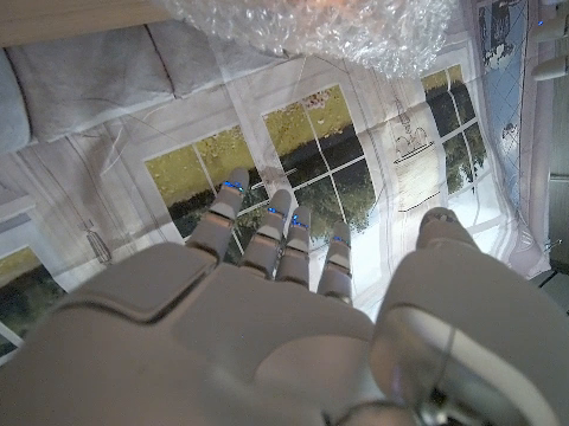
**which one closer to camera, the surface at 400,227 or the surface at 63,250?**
the surface at 63,250

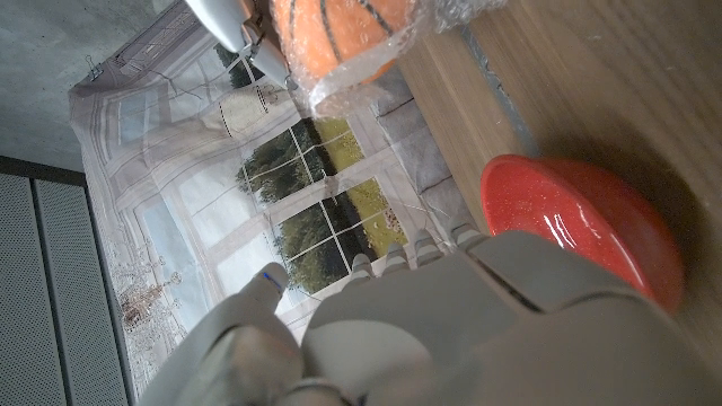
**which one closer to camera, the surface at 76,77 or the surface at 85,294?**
the surface at 76,77

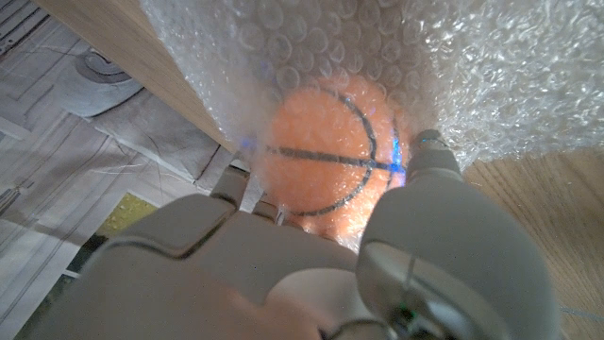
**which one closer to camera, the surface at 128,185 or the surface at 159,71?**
the surface at 159,71

